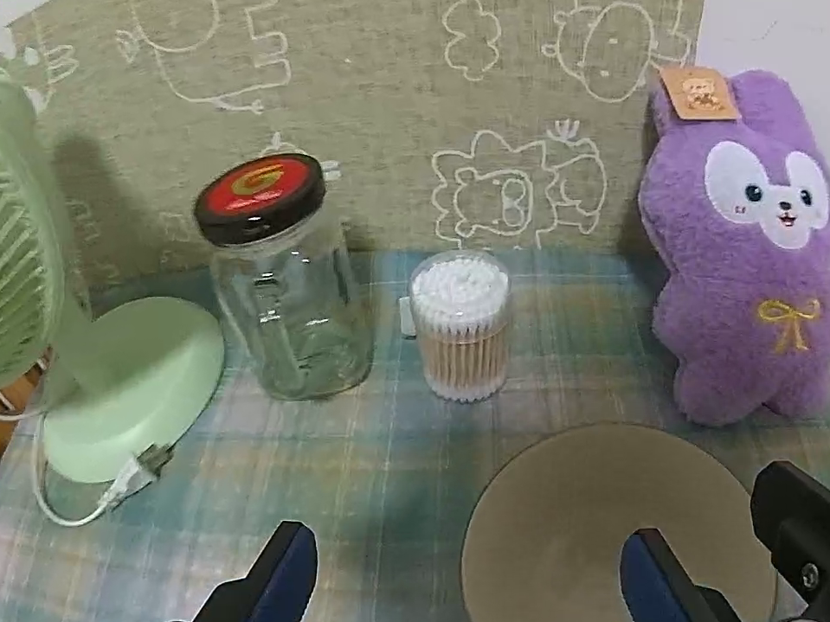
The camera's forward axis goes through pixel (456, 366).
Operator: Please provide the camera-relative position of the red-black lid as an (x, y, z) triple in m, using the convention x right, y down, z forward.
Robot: -0.100, -0.094, 0.235
